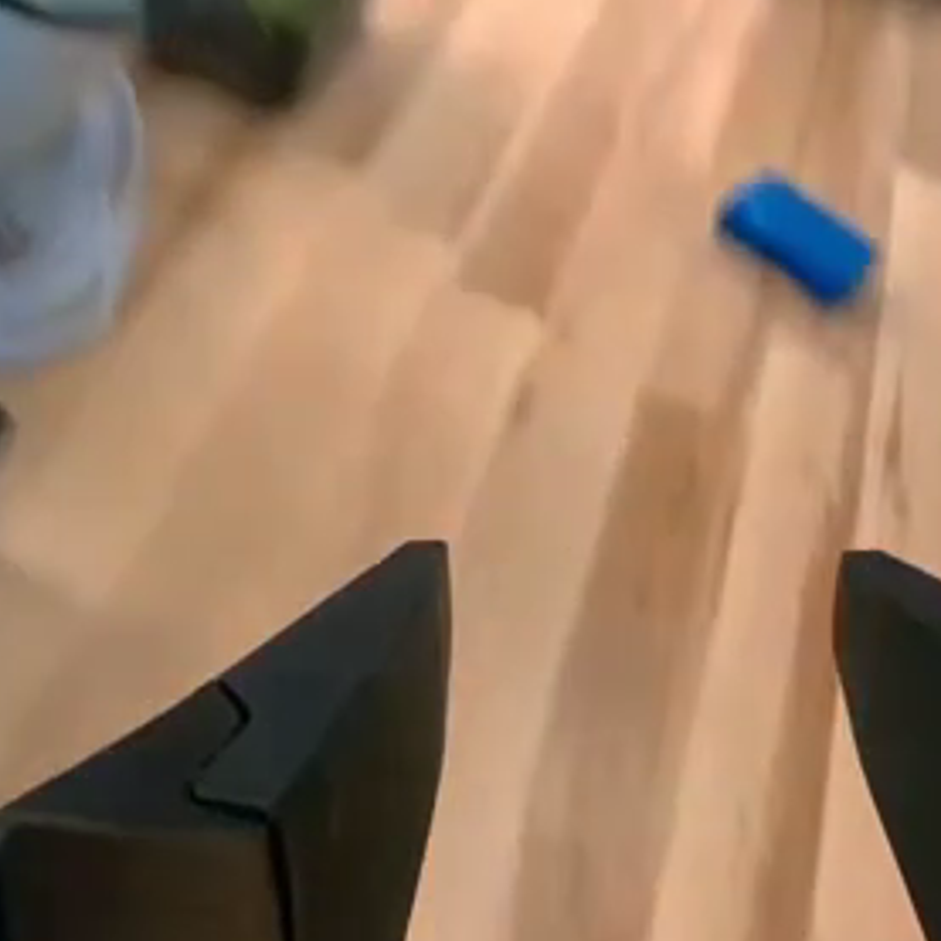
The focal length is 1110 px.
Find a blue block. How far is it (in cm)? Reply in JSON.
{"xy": [772, 215], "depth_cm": 46.1}
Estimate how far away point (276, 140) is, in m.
0.451
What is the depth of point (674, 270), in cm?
45.4
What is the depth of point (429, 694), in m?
0.094
